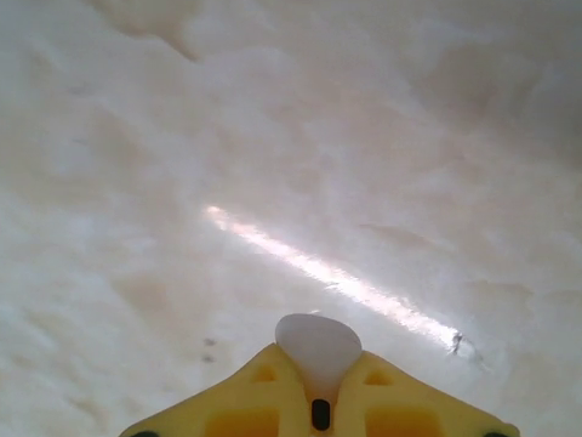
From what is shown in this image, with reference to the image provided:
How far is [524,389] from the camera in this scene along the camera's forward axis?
0.522 ft

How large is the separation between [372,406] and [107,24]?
0.159m

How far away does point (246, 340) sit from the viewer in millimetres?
194

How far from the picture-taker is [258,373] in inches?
3.28

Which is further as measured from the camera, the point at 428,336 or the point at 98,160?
the point at 98,160

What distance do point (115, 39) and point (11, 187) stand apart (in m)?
0.087

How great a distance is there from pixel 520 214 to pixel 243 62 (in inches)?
3.98

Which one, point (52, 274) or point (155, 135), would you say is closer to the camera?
point (155, 135)

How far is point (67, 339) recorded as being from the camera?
231mm

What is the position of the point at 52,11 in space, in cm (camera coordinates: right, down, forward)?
(-8.7, -7.6, 17.7)

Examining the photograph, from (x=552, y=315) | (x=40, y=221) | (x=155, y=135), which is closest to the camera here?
(x=552, y=315)

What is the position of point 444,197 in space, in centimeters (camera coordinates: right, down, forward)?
(4.9, -0.7, 14.8)

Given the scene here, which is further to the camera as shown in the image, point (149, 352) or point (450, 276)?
point (149, 352)

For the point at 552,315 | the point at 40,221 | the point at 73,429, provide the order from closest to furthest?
the point at 552,315
the point at 40,221
the point at 73,429

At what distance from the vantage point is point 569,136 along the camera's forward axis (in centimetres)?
13.0

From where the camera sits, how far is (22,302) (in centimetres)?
23.4

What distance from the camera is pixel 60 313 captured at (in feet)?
0.746

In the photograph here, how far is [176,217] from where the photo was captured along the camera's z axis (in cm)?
18.7

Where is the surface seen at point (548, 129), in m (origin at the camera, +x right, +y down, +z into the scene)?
(0.074, -0.026, 0.131)

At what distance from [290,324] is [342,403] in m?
0.022

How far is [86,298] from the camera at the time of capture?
218 millimetres

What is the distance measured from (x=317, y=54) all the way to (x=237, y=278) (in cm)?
8.9

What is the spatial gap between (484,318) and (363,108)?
8.0 centimetres
